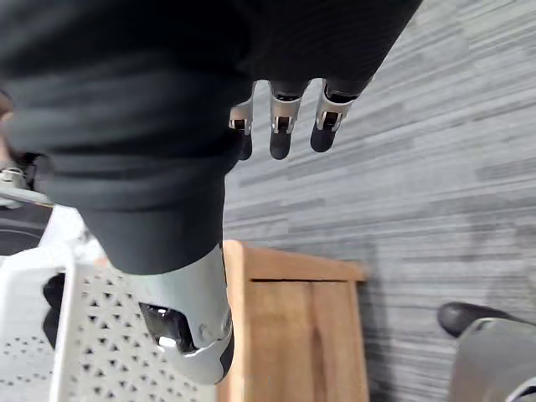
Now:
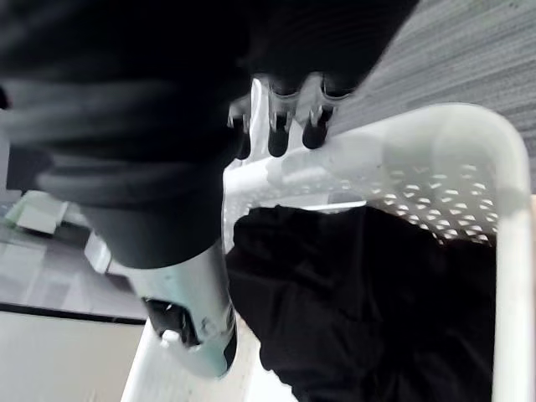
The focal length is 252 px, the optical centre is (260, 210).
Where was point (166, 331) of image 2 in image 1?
on the gripper
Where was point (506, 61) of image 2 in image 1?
[304, 109]
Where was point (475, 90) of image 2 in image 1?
hidden
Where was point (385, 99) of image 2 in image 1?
hidden
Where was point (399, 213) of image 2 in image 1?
hidden
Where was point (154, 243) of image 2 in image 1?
on the gripper
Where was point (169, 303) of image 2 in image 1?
on the gripper
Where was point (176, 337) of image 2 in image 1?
on the gripper
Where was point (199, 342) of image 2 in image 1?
on the gripper
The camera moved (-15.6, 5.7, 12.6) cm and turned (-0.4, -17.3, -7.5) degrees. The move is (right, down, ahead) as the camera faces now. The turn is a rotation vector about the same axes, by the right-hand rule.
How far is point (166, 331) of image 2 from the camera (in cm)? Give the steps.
Match in image 1: it moves with the camera, so can't triangulate
Estimated depth ≈ 8.0 cm
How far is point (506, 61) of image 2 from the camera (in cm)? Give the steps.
Match in image 1: (304, 109)
Lens distortion: too large to triangulate
Estimated depth ≈ 53.2 cm
